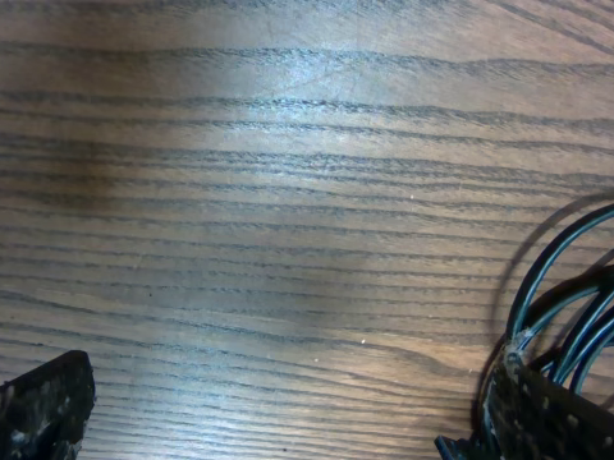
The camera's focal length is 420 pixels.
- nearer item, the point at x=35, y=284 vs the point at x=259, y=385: the point at x=35, y=284
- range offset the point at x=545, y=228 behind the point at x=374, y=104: 31 millimeters
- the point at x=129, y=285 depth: 133 millimeters
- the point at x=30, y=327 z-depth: 129 millimeters
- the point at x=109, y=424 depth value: 146 millimeters
